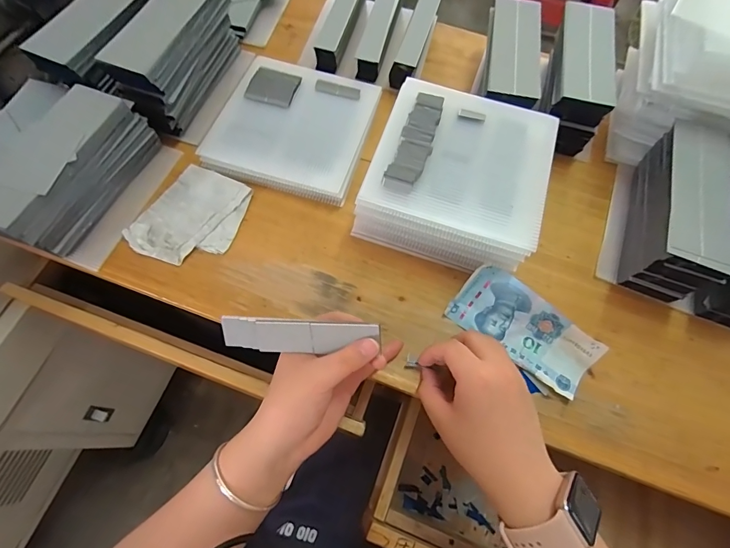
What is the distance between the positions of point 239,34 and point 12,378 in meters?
0.55

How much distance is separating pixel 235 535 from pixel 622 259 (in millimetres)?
433

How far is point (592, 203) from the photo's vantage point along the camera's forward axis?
0.44 meters

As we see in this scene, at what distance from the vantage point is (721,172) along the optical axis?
36.8 centimetres

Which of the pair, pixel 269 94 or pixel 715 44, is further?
pixel 269 94

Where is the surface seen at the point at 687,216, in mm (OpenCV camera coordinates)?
(283, -51, 343)

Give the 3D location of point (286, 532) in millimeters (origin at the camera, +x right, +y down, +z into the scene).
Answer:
(-87, 284, 430)

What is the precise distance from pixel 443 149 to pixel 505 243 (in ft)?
0.36

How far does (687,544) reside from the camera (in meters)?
0.46

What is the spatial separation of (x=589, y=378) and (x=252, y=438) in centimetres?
29.9

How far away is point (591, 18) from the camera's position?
1.444 ft

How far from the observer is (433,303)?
15.00 inches

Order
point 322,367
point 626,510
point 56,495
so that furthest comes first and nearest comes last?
point 56,495 > point 626,510 > point 322,367

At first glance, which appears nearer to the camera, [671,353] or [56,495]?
[671,353]

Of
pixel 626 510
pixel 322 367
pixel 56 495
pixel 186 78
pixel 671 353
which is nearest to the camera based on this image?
pixel 322 367

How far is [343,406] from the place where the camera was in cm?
31.9

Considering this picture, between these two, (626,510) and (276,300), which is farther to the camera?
(626,510)

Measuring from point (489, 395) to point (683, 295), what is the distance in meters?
0.25

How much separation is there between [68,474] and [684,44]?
4.284ft

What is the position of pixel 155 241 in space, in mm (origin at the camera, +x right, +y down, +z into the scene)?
(-208, -32, 387)

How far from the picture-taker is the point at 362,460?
0.48m

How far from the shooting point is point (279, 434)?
0.909ft

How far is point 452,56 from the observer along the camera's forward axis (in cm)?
52.8
